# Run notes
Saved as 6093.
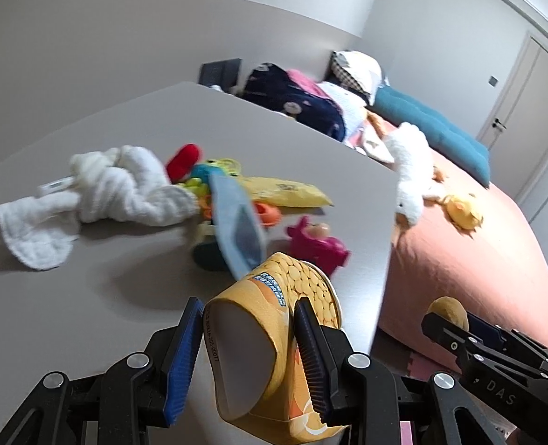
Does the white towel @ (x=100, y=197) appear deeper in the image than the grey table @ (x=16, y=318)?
yes

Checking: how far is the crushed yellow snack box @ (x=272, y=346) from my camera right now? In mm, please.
98

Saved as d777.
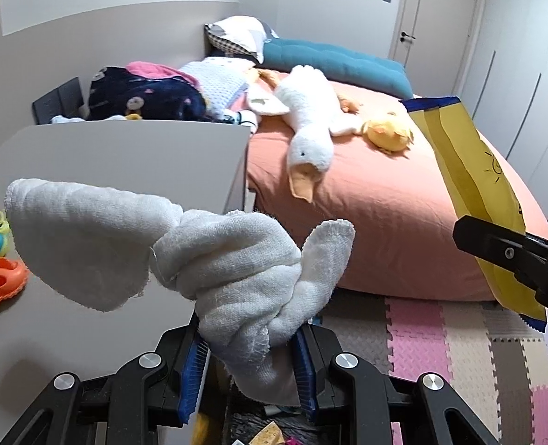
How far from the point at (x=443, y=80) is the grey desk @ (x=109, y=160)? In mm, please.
3468

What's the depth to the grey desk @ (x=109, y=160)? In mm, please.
325

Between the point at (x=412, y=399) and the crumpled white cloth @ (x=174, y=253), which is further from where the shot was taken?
crumpled white cloth @ (x=174, y=253)

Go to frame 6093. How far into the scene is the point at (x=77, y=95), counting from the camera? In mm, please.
336

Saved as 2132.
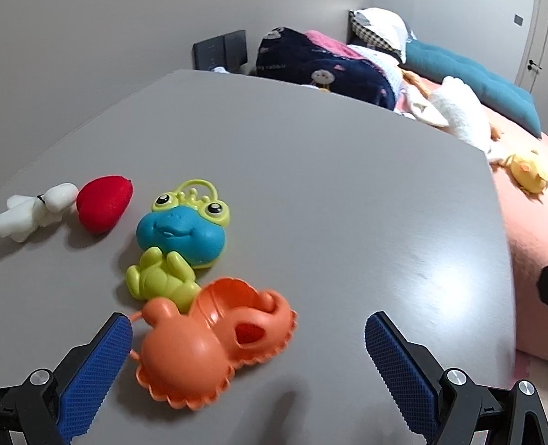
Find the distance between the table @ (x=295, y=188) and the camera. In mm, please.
220

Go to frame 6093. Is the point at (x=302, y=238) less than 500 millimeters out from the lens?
yes

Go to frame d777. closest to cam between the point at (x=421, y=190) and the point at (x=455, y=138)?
point at (x=455, y=138)

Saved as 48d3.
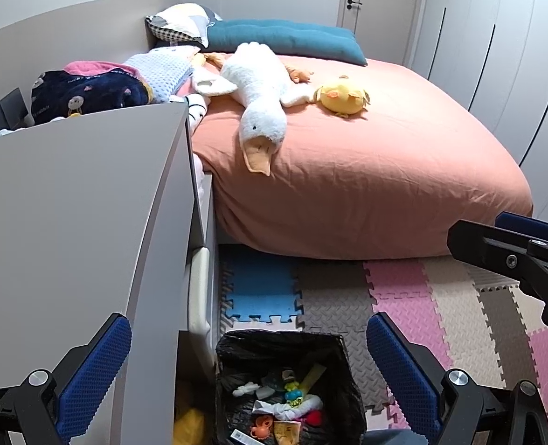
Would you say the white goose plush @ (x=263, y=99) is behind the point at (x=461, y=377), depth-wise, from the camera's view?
yes

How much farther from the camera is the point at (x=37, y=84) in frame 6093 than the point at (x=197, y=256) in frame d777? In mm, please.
166

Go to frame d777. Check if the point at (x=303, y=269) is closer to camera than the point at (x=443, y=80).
yes

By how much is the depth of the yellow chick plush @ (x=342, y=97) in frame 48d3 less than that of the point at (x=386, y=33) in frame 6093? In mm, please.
1263

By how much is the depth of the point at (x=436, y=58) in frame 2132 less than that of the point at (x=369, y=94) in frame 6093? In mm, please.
368

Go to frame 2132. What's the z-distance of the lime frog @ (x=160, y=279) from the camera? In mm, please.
139

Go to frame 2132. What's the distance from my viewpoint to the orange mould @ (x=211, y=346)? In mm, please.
110

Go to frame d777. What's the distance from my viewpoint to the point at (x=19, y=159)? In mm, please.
320

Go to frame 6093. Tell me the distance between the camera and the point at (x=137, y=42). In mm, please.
387

